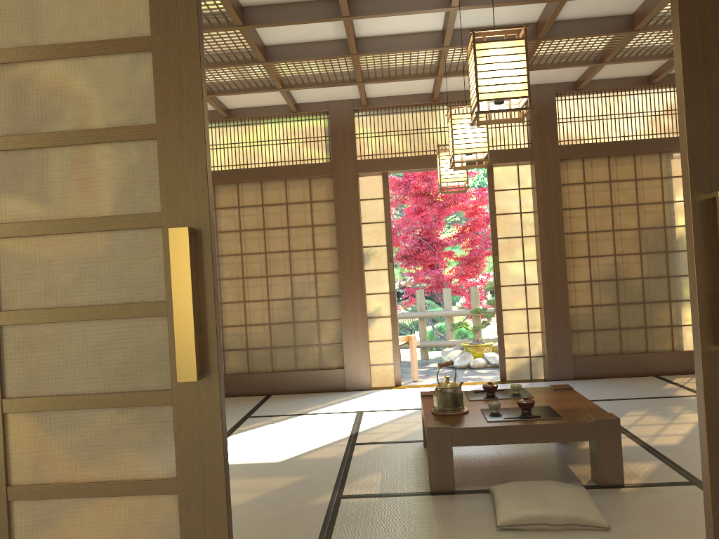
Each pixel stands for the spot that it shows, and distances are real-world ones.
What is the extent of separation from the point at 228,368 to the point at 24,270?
5.42 m

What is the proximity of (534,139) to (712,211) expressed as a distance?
17.5 feet

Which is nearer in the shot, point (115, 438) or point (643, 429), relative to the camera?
point (115, 438)

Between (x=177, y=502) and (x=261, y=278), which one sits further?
(x=261, y=278)

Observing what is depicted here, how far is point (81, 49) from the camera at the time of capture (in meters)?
1.28

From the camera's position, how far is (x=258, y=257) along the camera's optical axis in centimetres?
655

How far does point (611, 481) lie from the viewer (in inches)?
127

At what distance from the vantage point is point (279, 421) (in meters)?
5.19

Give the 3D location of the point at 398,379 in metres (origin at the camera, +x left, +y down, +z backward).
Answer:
(-0.41, 1.15, -6.54)

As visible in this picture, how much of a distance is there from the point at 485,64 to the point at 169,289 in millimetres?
1826

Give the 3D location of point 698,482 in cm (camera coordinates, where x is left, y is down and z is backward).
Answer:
(-175, 110, -321)

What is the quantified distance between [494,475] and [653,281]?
3694 millimetres

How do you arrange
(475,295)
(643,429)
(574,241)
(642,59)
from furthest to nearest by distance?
(475,295) > (574,241) > (642,59) > (643,429)

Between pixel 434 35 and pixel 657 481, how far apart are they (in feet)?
11.4

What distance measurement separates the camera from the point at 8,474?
1285 millimetres

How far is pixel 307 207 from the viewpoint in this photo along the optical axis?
651 centimetres

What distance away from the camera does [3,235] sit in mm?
1283

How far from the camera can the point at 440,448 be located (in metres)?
3.28

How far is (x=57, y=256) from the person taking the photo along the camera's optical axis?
1281 mm

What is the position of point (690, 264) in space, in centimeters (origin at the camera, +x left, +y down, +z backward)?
(-64, -1, -121)

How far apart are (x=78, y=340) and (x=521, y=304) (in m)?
5.67

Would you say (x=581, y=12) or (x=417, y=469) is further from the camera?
(x=581, y=12)

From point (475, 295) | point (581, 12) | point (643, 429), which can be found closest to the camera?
point (643, 429)
